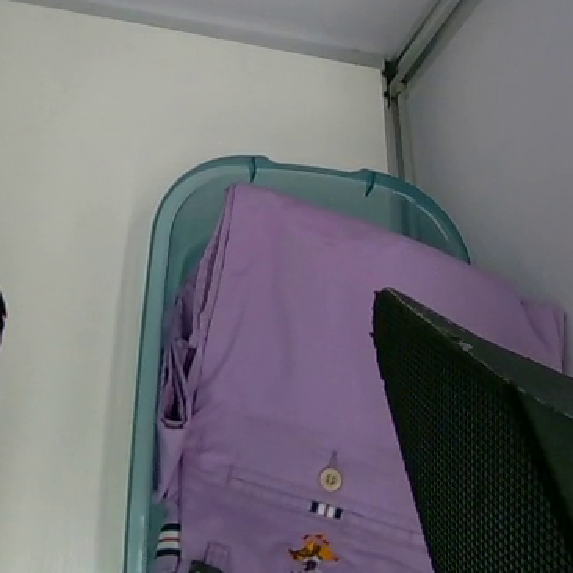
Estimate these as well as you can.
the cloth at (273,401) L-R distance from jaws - 5.8 centimetres right.
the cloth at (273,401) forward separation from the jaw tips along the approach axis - 10.0 centimetres.
